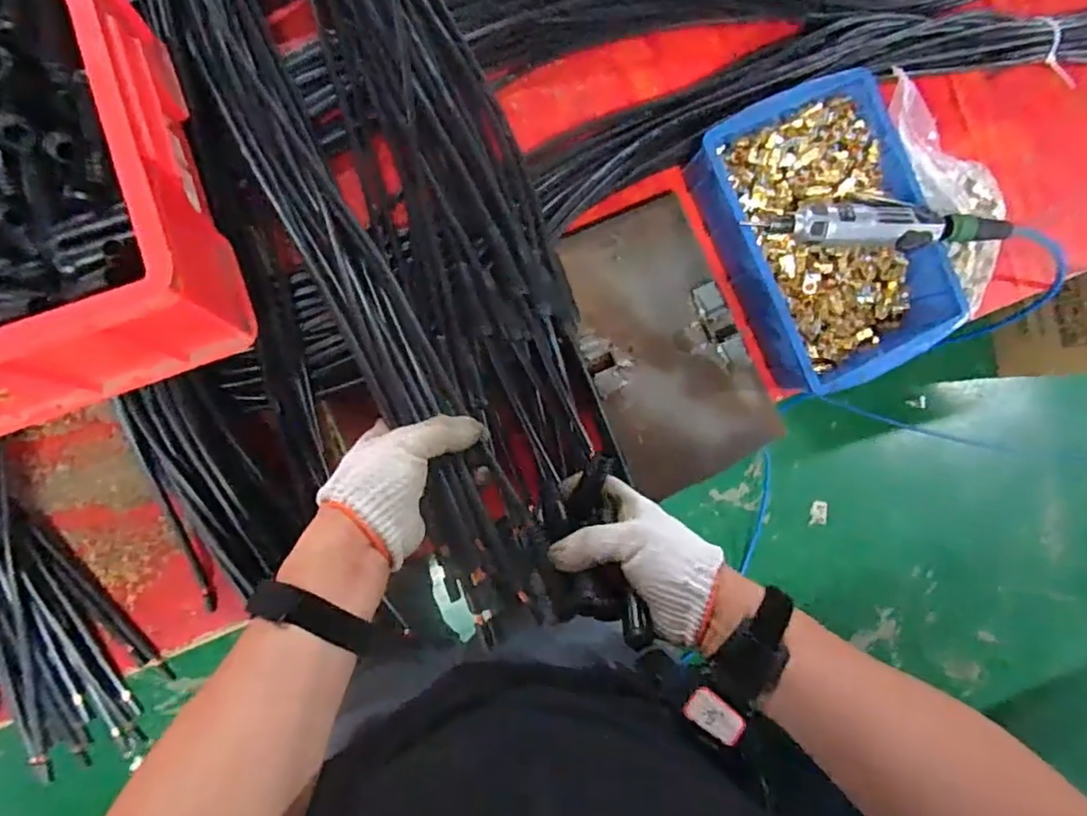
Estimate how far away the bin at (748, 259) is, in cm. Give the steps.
Edges: (764, 100), (881, 376)
Physical size across the view ≈ 31.9 cm
Apparent size = sqrt((881 - 764)^2 + (376 - 100)^2) = 300 px
Focal length ≈ 620 px
Distance = focal length * physical size / apparent size = 620 * 31.9 / 300 = 65.9 cm
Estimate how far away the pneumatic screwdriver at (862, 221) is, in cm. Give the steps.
Edges: (744, 221), (1006, 239)
Physical size across the view ≈ 26.5 cm
Apparent size = sqrt((1006 - 744)^2 + (239 - 221)^2) = 263 px
Distance = focal length * physical size / apparent size = 620 * 26.5 / 263 = 62.5 cm
